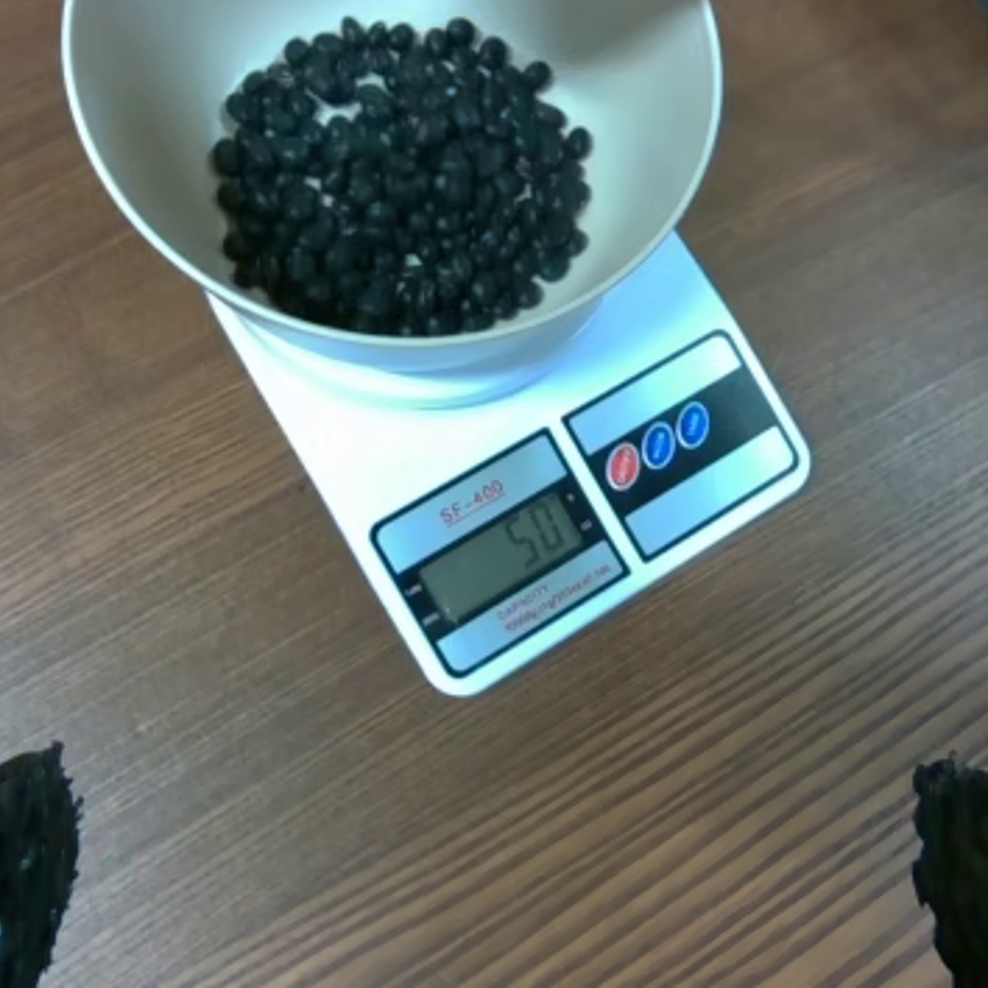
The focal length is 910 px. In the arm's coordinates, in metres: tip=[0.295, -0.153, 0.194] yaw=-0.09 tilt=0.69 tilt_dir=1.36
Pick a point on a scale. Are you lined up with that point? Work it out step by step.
Scale: pixel (528, 498)
Where the gripper would land if lowered vertically: (448, 735)
Offset right in the image ≈ 0.023 m
Offset up in the image ≈ 0.075 m
Image right, in the arm's axes = (cos(yaw), sin(yaw)) = (cos(-0.09), sin(-0.09)) = (0.996, -0.090)
Image up, in the arm's axes = (-sin(yaw), cos(yaw)) = (0.090, 0.996)
Move = offset right × image right + offset up × image up = 0.023 × (0.996, -0.090) + 0.075 × (0.090, 0.996) = (0.030, 0.073) m
New position = tip + move = (0.295, -0.153) + (0.030, 0.073) = (0.325, -0.080) m
Length of the move = √(0.030² + 0.073²) = 0.079 m
Lined up (within 0.02 m)? 0.079 ≥ 0.02, so no
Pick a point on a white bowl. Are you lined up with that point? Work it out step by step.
White bowl: pixel (163, 40)
Where the gripper would land if lowered vertically: (448, 735)
Offset right in the image ≈ -0.088 m
Offset up in the image ≈ 0.192 m
Image right, in the arm's axes = (cos(yaw), sin(yaw)) = (cos(-0.09), sin(-0.09)) = (0.996, -0.090)
Image up, in the arm's axes = (-sin(yaw), cos(yaw)) = (0.090, 0.996)
Move = offset right × image right + offset up × image up = -0.088 × (0.996, -0.090) + 0.192 × (0.090, 0.996) = (-0.070, 0.199) m
New position = tip + move = (0.295, -0.153) + (-0.070, 0.199) = (0.225, 0.046) m
Length of the move = √((-0.070)² + 0.199²) = 0.211 m
Lined up (within 0.02 m)? 0.211 ≥ 0.02, so no
